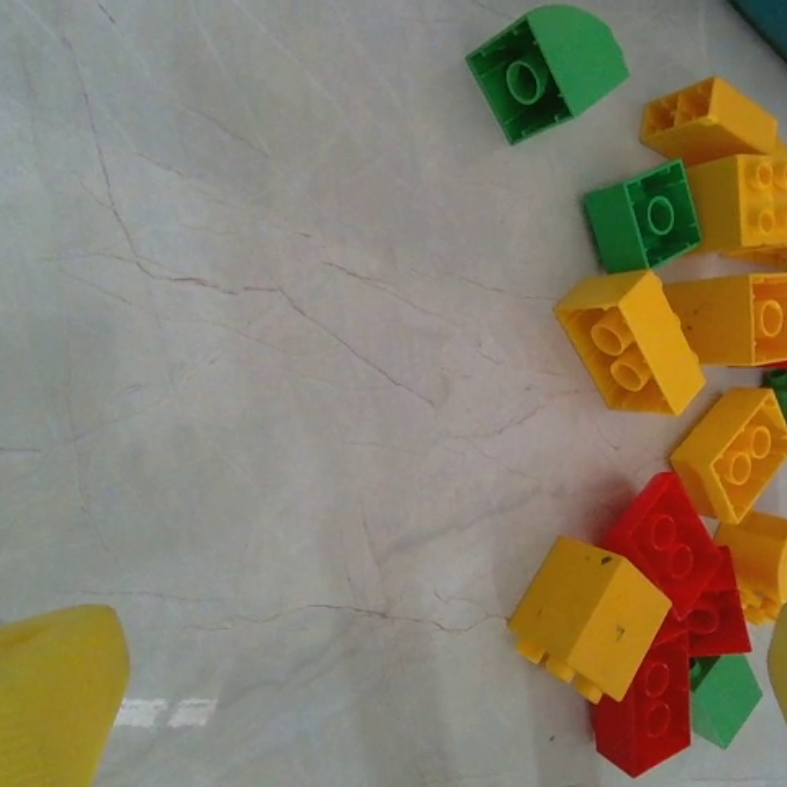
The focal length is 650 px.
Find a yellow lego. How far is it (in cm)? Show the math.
Location: (740, 443)
Opposite edges: (700, 420), (769, 480)
Apparent size = sqrt((769 - 700)**2 + (480 - 420)**2) = 91 px
Real size ~ 3.8 cm
Distance from the camera = focal length * real size / apparent size = 650 * 3.8 / 91 = 27.1 cm
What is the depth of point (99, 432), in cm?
15.7
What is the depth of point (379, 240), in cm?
19.3
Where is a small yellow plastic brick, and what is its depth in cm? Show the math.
Location: (587, 618)
Opposite edges: (555, 676), (624, 559)
Apparent size = sqrt((624 - 555)**2 + (676 - 559)**2) = 136 px
Real size ~ 4.3 cm
Distance from the camera = focal length * real size / apparent size = 650 * 4.3 / 136 = 20.6 cm
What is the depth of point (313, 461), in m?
0.186
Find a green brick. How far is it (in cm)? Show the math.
Location: (554, 61)
Opposite edges: (488, 99), (610, 33)
Apparent size = sqrt((610 - 488)**2 + (99 - 33)**2) = 139 px
Real size ~ 4.1 cm
Distance from the camera = focal length * real size / apparent size = 650 * 4.1 / 139 = 19.2 cm
